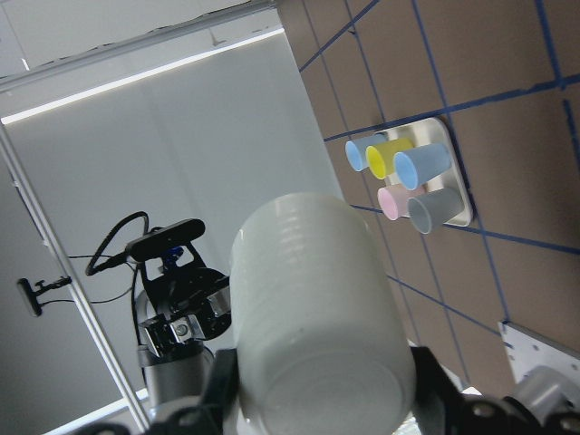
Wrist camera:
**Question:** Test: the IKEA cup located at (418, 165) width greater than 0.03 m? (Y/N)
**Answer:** Y

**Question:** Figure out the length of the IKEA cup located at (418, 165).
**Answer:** 0.101 m

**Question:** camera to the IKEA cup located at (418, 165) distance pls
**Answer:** 0.764 m

